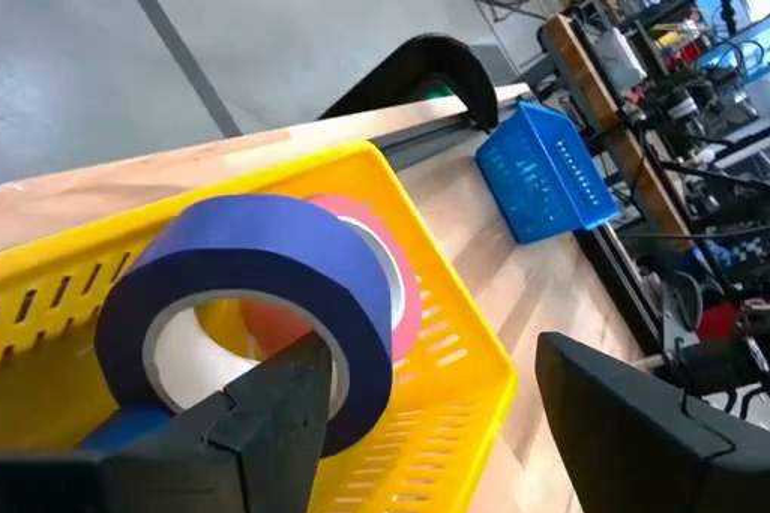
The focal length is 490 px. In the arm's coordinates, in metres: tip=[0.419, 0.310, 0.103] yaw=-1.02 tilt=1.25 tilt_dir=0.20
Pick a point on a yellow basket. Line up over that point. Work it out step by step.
Yellow basket: at (0, 312)
Going straight down, the gripper lands at: (242, 458)
Error right in the picture: about -0.074 m
Error up in the picture: about -0.005 m (measured in the arm's xy plane; from this camera angle, the point appears above the landing spot)
Picture right, in the arm's axes = (cos(yaw), sin(yaw)) = (cos(-1.02), sin(-1.02)) = (0.523, -0.852)
Picture up, in the arm's axes = (-sin(yaw), cos(yaw)) = (0.852, 0.523)
Move = error right * picture right + error up * picture up = -0.074 * (0.523, -0.852) + (-0.005) * (0.852, 0.523) = (-0.043, 0.060) m
Target = tip + move = (0.419, 0.310) + (-0.043, 0.060) = (0.376, 0.370) m
Length of the move = sqrt((-0.043)^2 + 0.060^2) = 0.074 m
Lined up to begin with (within 0.02 m)? 0.074 >= 0.02, so no
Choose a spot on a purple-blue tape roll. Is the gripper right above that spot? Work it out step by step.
Purple-blue tape roll: at (251, 246)
Going straight down, the gripper lands at: (242, 458)
Error right in the picture: about -0.046 m
Error up in the picture: about 0.006 m
Picture right, in the arm's axes = (cos(yaw), sin(yaw)) = (cos(-1.02), sin(-1.02)) = (0.523, -0.852)
Picture up, in the arm's axes = (-sin(yaw), cos(yaw)) = (0.852, 0.523)
Move = error right * picture right + error up * picture up = -0.046 * (0.523, -0.852) + 0.006 * (0.852, 0.523) = (-0.019, 0.042) m
Target = tip + move = (0.419, 0.310) + (-0.019, 0.042) = (0.400, 0.352) m
Length of the move = sqrt((-0.019)^2 + 0.042^2) = 0.046 m
Lined up (within 0.02 m)? 0.046 >= 0.02, so no
